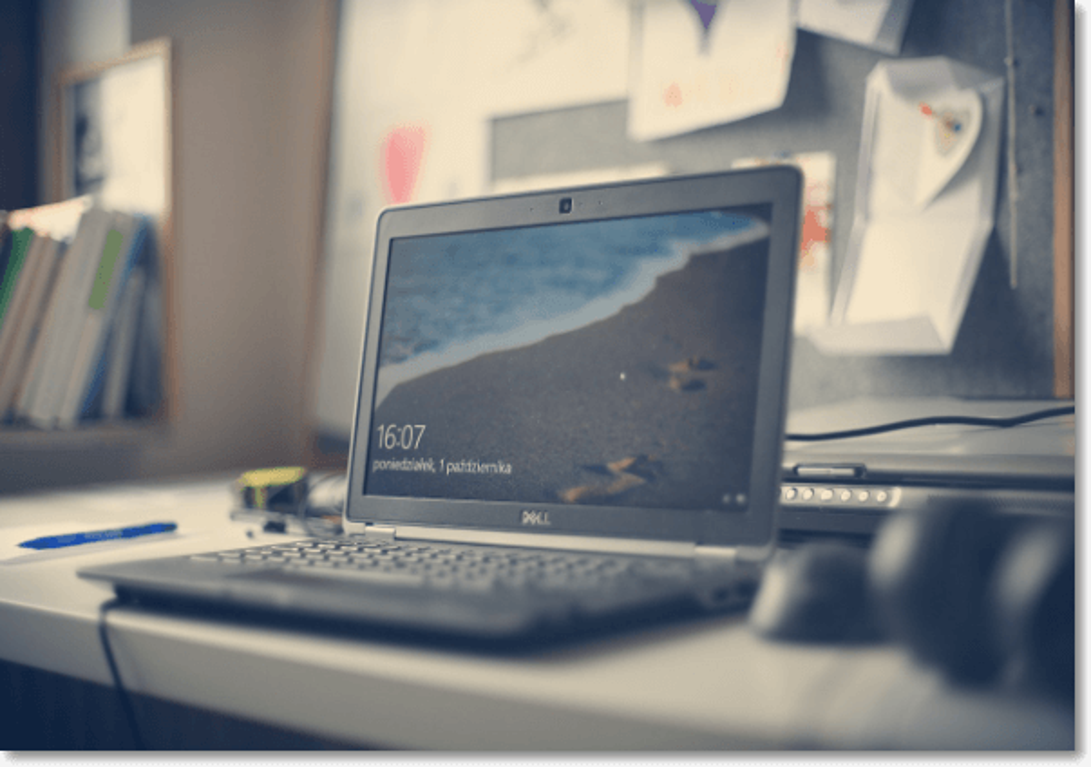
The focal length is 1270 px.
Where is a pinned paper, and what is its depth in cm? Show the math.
Position in the image: (918, 208)
Edge pixels: (885, 353), (950, 60)
Apparent span = sqrt((950 - 885)^2 + (353 - 60)^2) = 300 px
Real span: about 24.3 cm
Distance = focal length * real span / apparent span = 1270 * 24.3 / 300 = 102.9 cm
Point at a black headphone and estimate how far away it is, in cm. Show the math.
Position in the image: (981, 594)
Edge pixels: (876, 538), (1073, 644)
Apparent span = sqrt((1073 - 876)^2 + (644 - 538)^2) = 224 px
Real span: about 9.7 cm
Distance = focal length * real span / apparent span = 1270 * 9.7 / 224 = 55.0 cm
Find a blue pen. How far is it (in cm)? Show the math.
Position in the image: (96, 536)
Edge pixels: (20, 547), (176, 525)
Apparent span = sqrt((176 - 20)^2 + (547 - 525)^2) = 158 px
Real span: about 10.9 cm
Distance = focal length * real span / apparent span = 1270 * 10.9 / 158 = 87.6 cm
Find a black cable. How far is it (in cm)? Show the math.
Position in the image: (936, 420)
Edge pixels: (787, 438), (1073, 413)
Apparent span = sqrt((1073 - 787)^2 + (438 - 413)^2) = 287 px
Real span: about 19.0 cm
Distance = focal length * real span / apparent span = 1270 * 19.0 / 287 = 84.1 cm
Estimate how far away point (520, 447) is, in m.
0.800
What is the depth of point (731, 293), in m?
0.755
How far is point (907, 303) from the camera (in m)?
1.027
